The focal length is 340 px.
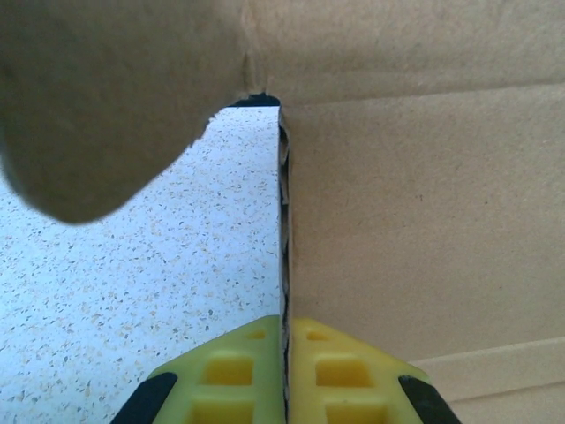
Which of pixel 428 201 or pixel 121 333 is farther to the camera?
pixel 121 333

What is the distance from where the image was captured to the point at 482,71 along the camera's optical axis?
0.290 feet

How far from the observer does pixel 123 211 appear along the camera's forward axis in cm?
31.3

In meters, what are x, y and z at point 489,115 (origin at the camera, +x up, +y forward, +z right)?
(0.027, 0.096, 0.059)

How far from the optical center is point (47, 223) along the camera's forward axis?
305mm

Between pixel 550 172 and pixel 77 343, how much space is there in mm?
281

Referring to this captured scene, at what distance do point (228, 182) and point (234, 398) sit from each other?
0.291 meters

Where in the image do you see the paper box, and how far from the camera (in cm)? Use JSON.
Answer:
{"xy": [424, 221], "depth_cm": 11.3}

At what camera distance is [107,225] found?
30.2 cm

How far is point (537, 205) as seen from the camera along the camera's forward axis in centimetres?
11.9

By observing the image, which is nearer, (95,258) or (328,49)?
(328,49)

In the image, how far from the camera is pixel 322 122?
88mm

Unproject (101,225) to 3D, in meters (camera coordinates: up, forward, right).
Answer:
(-0.013, 0.303, -0.160)

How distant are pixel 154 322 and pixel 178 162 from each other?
173 millimetres

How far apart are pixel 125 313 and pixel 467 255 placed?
22.8 centimetres

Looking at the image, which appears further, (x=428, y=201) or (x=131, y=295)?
(x=131, y=295)

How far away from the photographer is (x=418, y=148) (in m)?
0.098

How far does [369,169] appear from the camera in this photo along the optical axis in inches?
3.88
